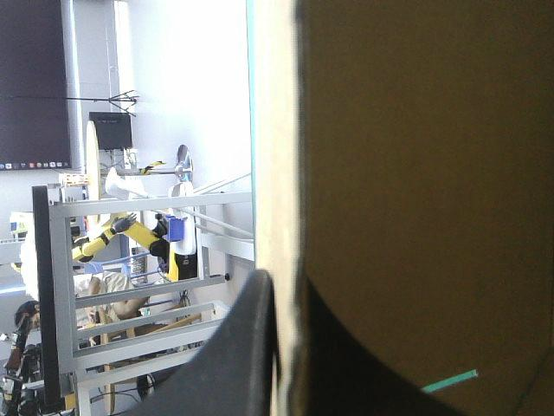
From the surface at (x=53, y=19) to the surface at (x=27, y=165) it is 1358 mm.
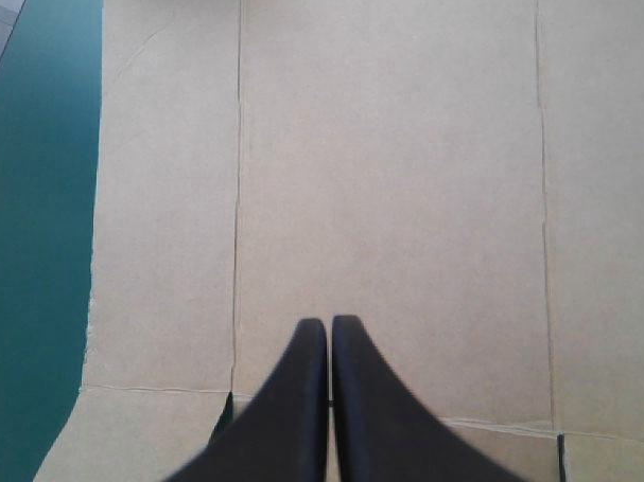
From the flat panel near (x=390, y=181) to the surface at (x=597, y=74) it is 110 mm.
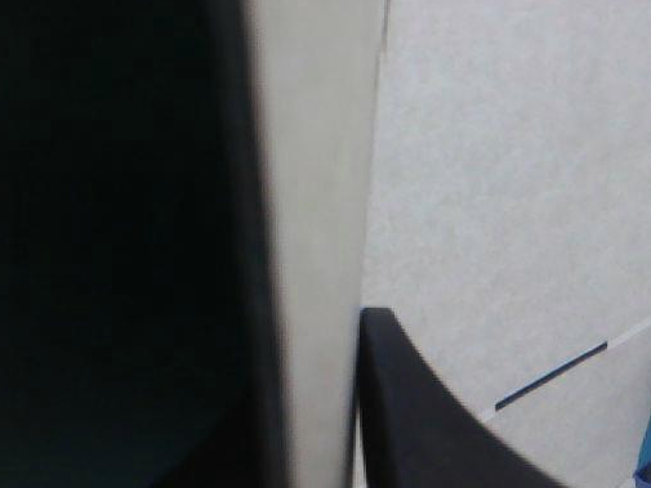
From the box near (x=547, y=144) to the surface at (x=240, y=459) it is 125 mm.
